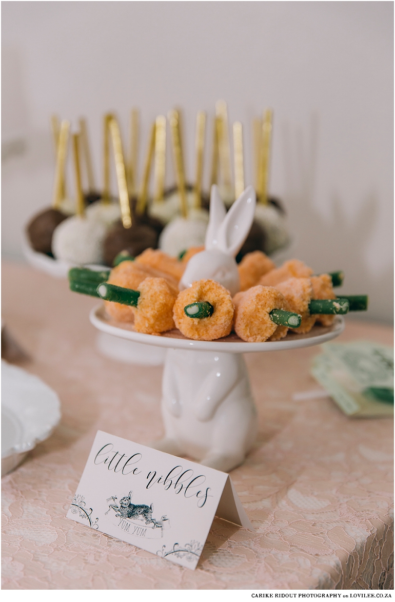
Q1. I'm curious how wide the cake pop at 125,227 is. Measure in centimeters. No need to be exact. Tell me briefly.
A1. About 3 centimetres.

Q2. Work out how long the ceramic rabbit figurine at 212,375 is. Measure in centimeters. No need to be exact. Tell me briefly.
A2. About 20 centimetres, I think.

Q3. how far away is the cake pop at 125,227 from the camera in this shot
Measure in centimeters. No need to be exact. Tell me briefly.
A3. Somewhere near 73 centimetres.

Q4. Depth of the white bunny cake stand at 209,389 from the viewer? Measure in centimeters. No need to be exact. Tell me briefly.
A4. Close to 54 centimetres.

Q5. Please, the length of the cake pop at 125,227? Measure in centimeters. No need to be exact. Tell me briefly.
A5. Looks like 13 centimetres.

Q6. Which is further off, the place card at 153,499 or the chocolate cake pop at 54,212? Tell me briefly.
A6. Probably the chocolate cake pop.

Q7. What's the camera's distance to the ceramic rabbit figurine at 212,375? Measure in centimeters. No need to be exact. Answer in a sentence.
A7. It's about 54 centimetres away.

